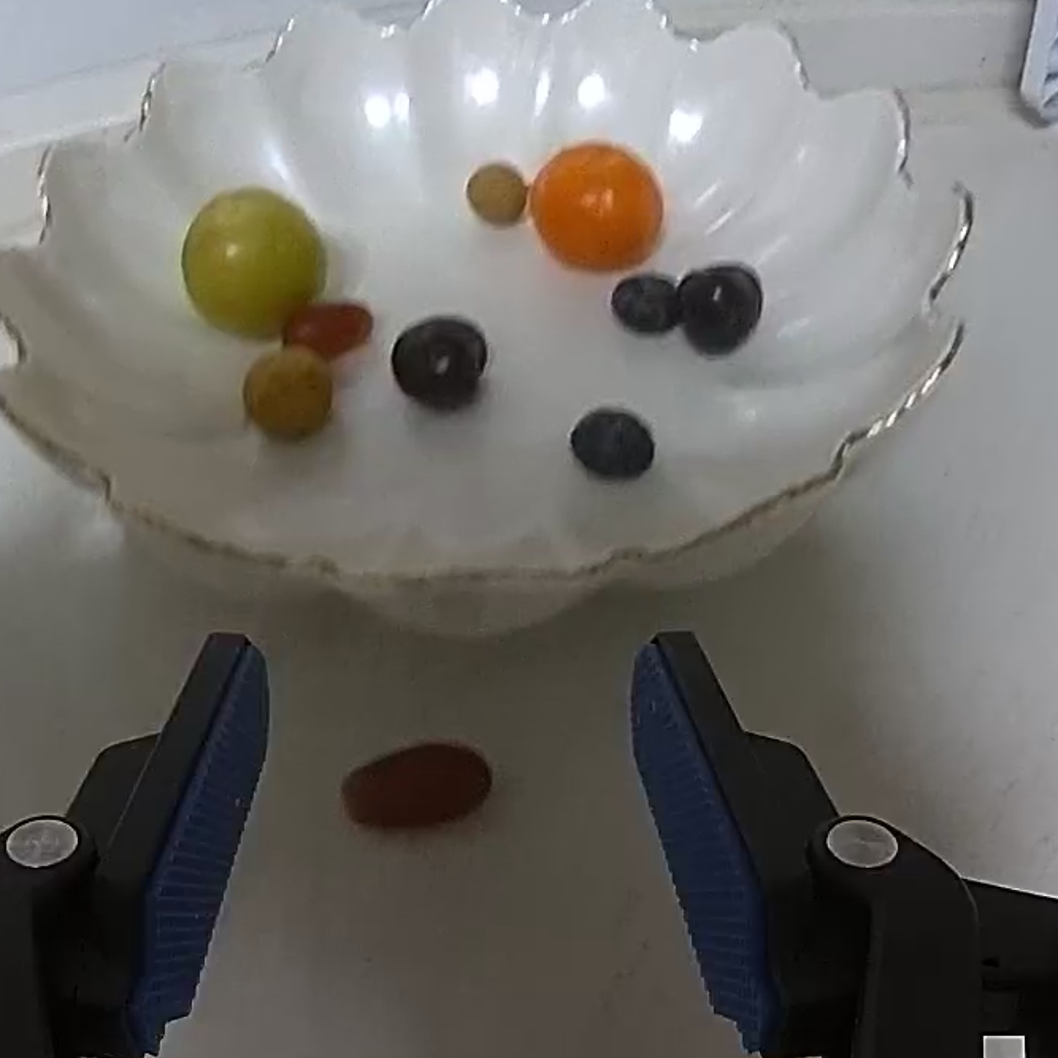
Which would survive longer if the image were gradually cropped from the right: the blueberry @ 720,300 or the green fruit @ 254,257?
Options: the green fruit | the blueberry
the green fruit
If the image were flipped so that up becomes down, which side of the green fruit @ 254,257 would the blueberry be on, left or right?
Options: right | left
right
